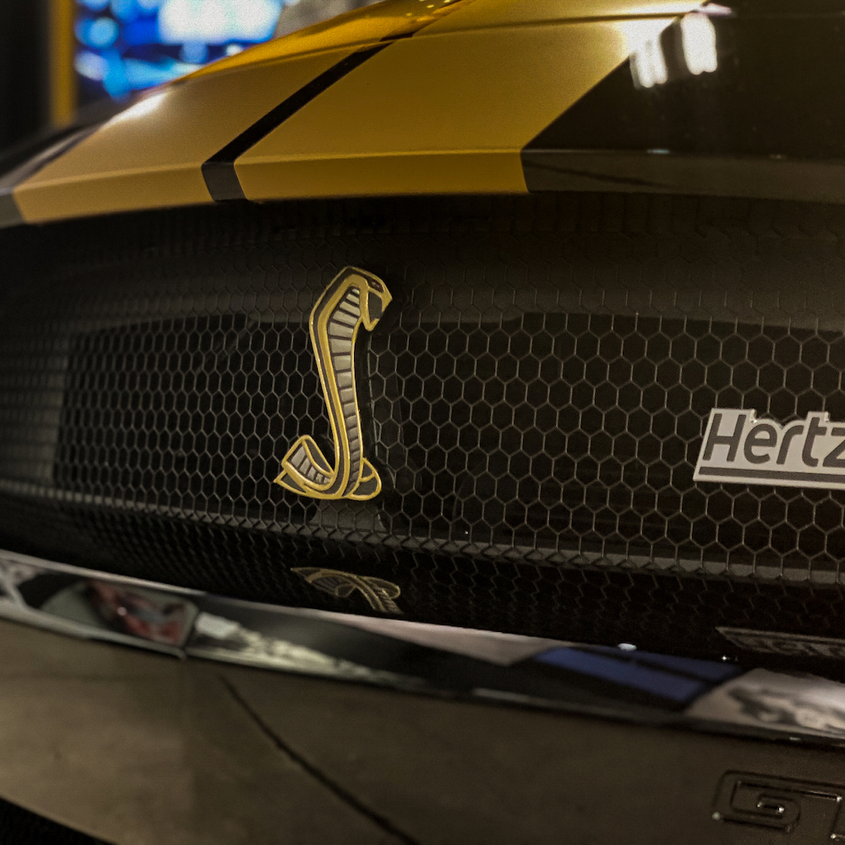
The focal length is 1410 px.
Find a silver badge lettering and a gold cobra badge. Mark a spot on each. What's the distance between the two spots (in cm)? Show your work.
Silver badge lettering: pixel (781, 449), depth ≈ 80.0 cm
Gold cobra badge: pixel (340, 392), depth ≈ 88.1 cm
Difference in the image plane ≈ 26.7 cm
Depth difference = 88.1 − 80.0 = 8.1 cm
Distance = √(difference in the image plane² + depth difference²) = √(26.7² + 8.1²) = 27.9 cm
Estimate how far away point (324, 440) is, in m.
0.91
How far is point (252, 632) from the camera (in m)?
0.82
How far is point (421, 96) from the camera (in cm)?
81.6
